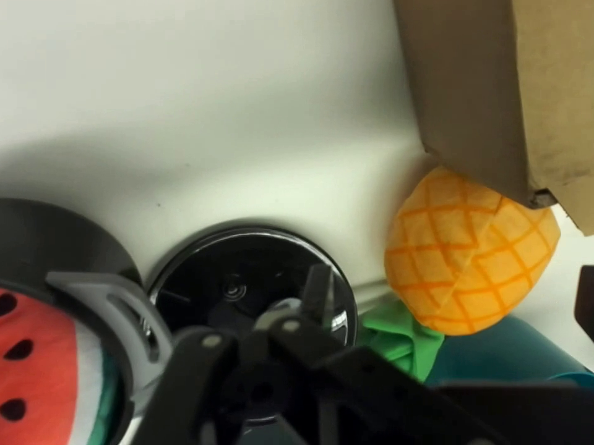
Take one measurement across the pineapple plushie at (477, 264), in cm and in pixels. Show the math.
Real size ≈ 8.3 cm
Edges: (388, 230), (533, 285)
Size in pixels = sqrt((533 - 388)^2 + (285 - 230)^2) = 155 px
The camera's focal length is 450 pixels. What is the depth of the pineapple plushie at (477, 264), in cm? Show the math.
Depth = focal length * real size / size in pixels = 450 * 8.3 / 155 = 24.1 cm
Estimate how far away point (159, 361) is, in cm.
18.8
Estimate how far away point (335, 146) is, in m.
0.252
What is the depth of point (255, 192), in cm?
24.8
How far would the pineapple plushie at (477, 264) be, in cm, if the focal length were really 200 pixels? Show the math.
Depth = focal length * real size / size in pixels = 200 * 8.3 / 155 = 10.7 cm
